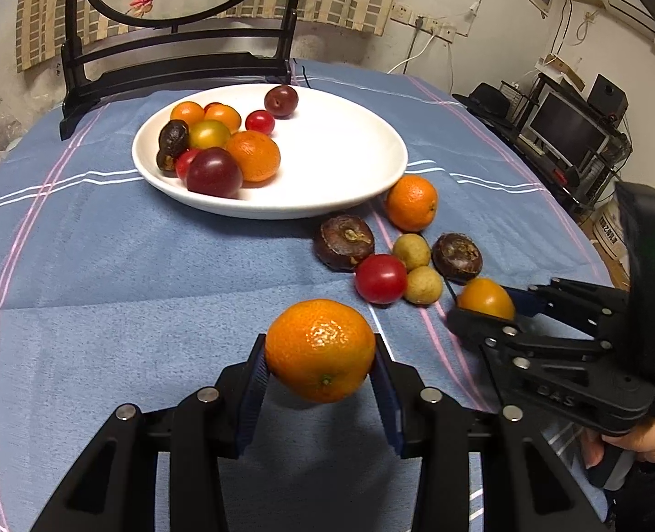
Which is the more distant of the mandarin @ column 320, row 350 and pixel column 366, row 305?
Probably pixel column 366, row 305.

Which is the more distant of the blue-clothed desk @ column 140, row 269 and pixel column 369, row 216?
Probably pixel column 369, row 216.

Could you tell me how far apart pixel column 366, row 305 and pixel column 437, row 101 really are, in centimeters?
The distance is about 58.6 centimeters.

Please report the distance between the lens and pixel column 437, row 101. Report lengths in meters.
0.531 meters from the camera.

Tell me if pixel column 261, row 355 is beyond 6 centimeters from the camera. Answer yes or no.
Yes

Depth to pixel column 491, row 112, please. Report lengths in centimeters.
96.2 centimeters or so.

